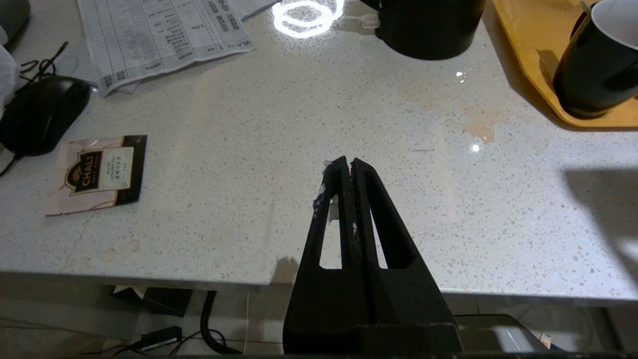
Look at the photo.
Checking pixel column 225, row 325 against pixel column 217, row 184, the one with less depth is pixel column 217, row 184.
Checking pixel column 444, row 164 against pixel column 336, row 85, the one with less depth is pixel column 444, row 164.
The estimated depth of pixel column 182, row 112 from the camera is fifteen inches.
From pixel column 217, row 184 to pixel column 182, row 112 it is five inches.
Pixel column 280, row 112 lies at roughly fifteen inches from the camera.
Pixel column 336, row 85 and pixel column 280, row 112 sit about three inches from each other.
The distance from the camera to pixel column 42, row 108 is fourteen inches.
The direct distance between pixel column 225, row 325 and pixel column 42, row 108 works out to thirty-five inches.
